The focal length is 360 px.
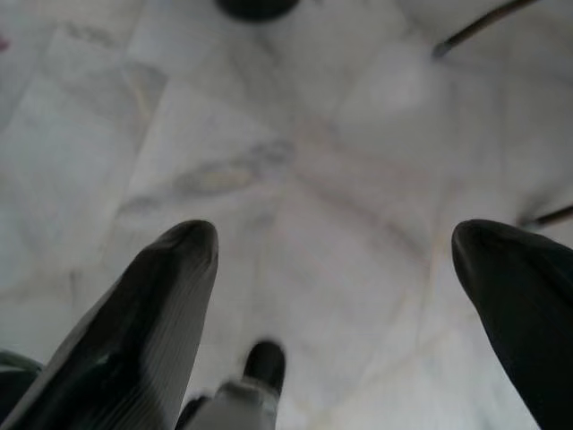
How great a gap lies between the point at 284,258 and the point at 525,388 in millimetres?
617

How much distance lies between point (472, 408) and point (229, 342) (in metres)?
0.434

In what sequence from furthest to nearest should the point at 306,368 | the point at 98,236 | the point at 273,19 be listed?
the point at 273,19, the point at 98,236, the point at 306,368

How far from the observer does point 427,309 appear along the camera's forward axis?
2.150 ft

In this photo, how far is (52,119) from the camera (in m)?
0.839

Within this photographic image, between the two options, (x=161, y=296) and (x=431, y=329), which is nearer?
(x=161, y=296)

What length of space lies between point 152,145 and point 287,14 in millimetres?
447

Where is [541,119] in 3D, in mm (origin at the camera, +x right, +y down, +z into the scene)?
(598, -211, 839)

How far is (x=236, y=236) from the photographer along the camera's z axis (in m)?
0.707

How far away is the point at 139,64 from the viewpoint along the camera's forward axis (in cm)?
85.2

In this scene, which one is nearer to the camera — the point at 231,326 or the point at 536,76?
the point at 231,326

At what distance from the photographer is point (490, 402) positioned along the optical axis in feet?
2.039

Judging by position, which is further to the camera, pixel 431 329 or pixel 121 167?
pixel 121 167

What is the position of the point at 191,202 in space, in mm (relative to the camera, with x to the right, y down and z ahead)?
(-187, -18, 738)

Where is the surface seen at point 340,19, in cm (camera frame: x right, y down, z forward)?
(13.5, -45.3, 85.9)

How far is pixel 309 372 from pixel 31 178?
0.722 meters

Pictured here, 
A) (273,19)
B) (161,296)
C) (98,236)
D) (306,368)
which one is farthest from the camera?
(273,19)

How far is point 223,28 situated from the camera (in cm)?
87.0

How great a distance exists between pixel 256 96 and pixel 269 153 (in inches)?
6.00

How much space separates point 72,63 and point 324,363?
0.869m

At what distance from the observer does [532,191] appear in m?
0.798

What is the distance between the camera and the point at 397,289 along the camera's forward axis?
66.1 centimetres

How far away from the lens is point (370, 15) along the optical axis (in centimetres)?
85.7
